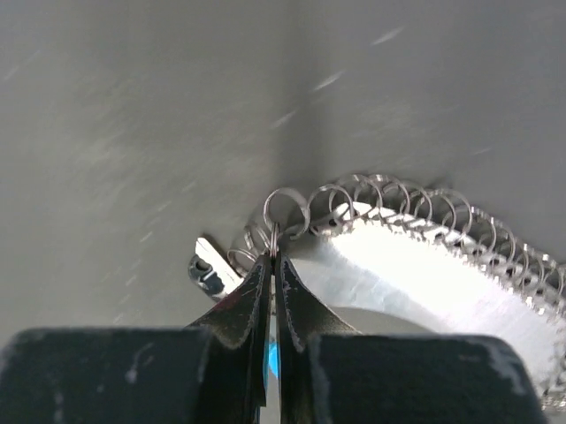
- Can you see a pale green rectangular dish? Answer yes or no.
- no
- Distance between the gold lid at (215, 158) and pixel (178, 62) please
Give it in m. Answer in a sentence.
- This photo doesn't show any gold lid.
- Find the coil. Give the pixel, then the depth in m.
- (424, 212), 0.152 m
